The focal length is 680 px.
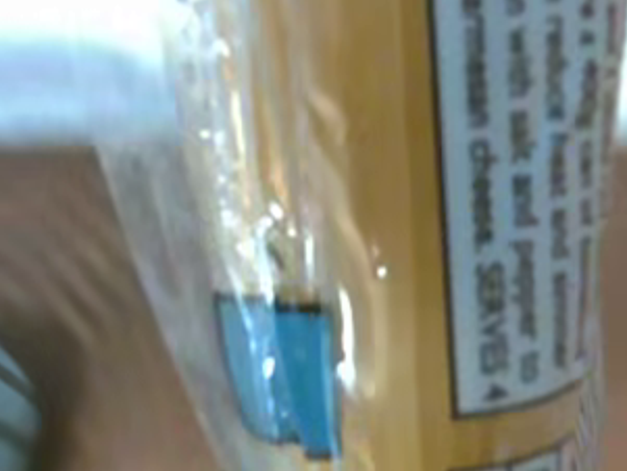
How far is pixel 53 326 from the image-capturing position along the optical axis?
51.3 cm

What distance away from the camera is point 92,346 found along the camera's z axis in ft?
1.65

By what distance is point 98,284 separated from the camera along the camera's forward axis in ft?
1.72

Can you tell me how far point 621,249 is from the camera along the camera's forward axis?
19.06 inches

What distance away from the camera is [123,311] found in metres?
0.51

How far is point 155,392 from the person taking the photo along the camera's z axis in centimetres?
48.3

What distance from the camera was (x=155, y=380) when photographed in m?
0.49

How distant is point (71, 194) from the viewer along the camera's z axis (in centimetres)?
56.0

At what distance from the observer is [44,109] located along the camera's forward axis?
564mm
